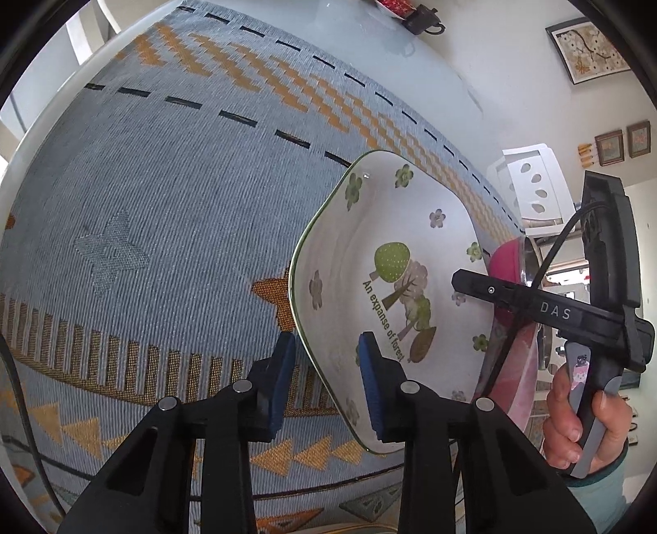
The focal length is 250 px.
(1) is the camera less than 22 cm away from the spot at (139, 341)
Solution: Yep.
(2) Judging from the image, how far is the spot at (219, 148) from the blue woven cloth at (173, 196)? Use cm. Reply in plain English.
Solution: About 4.0 cm.
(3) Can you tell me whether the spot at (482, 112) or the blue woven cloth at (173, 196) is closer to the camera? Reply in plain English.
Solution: The blue woven cloth at (173, 196) is closer.
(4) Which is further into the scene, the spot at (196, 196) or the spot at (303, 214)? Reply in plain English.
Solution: The spot at (303, 214) sits farther back.
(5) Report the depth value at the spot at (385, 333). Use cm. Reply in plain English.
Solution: Around 15.6 cm.
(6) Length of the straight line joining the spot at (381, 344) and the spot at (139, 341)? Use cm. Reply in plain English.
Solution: It comes to 13.6 cm.
